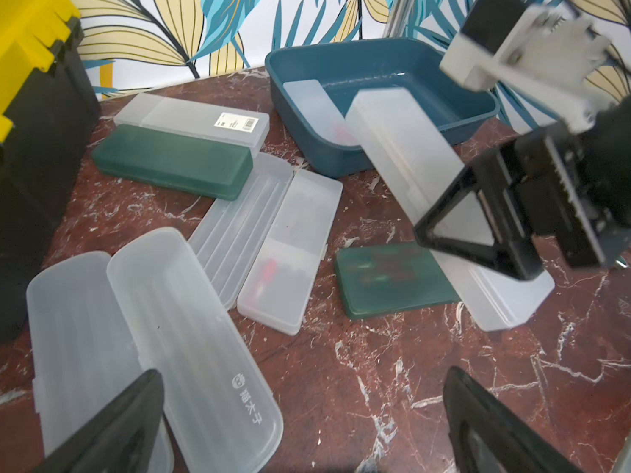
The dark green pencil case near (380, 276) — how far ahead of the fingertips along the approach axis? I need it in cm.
19.5 centimetres
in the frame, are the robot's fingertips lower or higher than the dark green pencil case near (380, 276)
Lower
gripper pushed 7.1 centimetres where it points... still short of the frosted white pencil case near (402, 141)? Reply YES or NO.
YES
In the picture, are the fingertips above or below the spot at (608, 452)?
Above
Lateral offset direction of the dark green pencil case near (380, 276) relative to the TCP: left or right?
Right
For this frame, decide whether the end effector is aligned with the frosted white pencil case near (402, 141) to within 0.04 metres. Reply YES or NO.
NO
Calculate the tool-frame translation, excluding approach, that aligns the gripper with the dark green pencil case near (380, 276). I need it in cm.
8.8 centimetres to the right, 11.3 centimetres down
